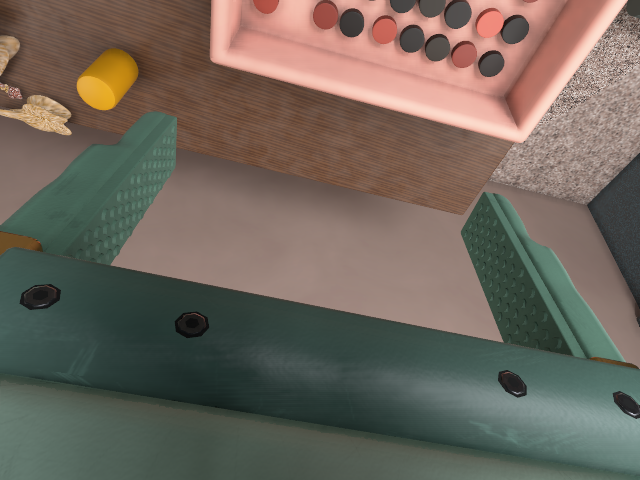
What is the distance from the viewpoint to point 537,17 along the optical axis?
0.746 metres

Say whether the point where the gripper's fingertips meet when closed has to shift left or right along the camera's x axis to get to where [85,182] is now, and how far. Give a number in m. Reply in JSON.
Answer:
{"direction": "left", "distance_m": 0.060}

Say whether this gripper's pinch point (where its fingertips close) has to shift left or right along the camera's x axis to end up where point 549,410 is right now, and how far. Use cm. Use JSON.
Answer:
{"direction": "right", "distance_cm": 3.1}

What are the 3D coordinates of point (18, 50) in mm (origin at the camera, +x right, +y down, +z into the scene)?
(-665, -418, 907)

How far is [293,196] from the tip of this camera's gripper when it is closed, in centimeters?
146.6

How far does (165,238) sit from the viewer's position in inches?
52.76

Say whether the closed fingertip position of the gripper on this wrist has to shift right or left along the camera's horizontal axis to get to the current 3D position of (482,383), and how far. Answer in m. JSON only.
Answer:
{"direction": "right", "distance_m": 0.021}

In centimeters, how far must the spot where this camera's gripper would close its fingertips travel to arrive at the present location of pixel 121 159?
7.0

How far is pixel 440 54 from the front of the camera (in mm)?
792

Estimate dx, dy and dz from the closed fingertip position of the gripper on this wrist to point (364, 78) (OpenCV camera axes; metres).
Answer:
(0.080, -0.282, 0.626)

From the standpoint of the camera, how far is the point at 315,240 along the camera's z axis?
1485 mm

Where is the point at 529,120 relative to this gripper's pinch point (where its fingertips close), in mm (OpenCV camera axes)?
(388, -201, 618)

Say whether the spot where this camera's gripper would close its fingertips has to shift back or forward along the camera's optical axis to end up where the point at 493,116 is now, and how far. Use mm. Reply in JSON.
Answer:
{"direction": "forward", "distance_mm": 648}

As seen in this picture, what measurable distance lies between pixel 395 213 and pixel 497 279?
1575 mm

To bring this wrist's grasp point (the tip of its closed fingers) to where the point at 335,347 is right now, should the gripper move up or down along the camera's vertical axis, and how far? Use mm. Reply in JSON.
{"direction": "down", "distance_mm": 39}

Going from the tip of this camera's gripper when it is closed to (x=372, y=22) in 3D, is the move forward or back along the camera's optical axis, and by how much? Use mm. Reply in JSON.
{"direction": "forward", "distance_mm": 625}

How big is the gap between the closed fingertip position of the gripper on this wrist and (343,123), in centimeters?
86.4

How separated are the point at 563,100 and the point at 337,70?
4.358ft

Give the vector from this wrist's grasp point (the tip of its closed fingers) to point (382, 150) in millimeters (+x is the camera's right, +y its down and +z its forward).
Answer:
(151, -200, 872)

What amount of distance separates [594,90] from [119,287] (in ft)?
6.592
